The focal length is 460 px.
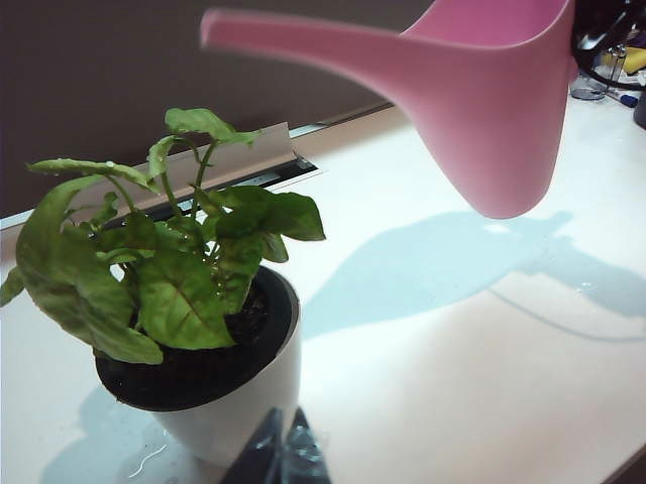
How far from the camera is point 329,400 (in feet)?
1.34

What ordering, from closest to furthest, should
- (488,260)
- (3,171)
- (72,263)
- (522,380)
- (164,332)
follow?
(72,263) < (164,332) < (522,380) < (488,260) < (3,171)

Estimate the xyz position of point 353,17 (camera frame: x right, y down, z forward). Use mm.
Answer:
(39, -393, 800)

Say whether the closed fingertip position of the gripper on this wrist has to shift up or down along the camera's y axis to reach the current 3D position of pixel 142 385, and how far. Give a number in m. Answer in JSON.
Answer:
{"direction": "down", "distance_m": 0.050}

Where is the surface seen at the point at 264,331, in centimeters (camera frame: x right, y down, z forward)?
(-4.5, 6.0, 30.9)

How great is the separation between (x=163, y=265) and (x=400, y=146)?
64.5 centimetres

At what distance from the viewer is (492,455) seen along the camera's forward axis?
1.176ft

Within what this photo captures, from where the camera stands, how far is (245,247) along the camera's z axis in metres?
0.26

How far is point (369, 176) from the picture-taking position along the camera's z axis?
0.73 metres

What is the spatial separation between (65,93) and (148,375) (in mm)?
506

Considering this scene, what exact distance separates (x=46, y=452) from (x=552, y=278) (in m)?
0.52

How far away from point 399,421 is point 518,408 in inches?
3.97

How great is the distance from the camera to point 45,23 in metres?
0.57

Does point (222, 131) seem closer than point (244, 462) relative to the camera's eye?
No

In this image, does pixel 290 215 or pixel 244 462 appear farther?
pixel 290 215

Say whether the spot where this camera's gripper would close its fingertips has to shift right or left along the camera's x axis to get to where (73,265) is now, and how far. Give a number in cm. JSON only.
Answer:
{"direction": "left", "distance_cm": 8.5}

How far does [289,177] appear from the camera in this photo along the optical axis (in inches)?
29.73

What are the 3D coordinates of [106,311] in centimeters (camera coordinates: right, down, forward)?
(-8.7, 2.6, 17.8)

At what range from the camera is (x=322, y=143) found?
0.85 m

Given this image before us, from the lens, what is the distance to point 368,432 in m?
0.38

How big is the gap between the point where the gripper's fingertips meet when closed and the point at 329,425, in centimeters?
31.7

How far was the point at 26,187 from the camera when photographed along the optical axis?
66.0 cm

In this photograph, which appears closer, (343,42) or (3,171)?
(343,42)

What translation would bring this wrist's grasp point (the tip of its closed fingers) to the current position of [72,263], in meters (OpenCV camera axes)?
(-0.086, -0.030, 0.074)

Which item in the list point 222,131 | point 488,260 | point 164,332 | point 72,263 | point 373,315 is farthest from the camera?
point 488,260

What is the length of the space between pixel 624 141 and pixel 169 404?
0.80 meters

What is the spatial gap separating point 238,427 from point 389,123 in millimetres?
715
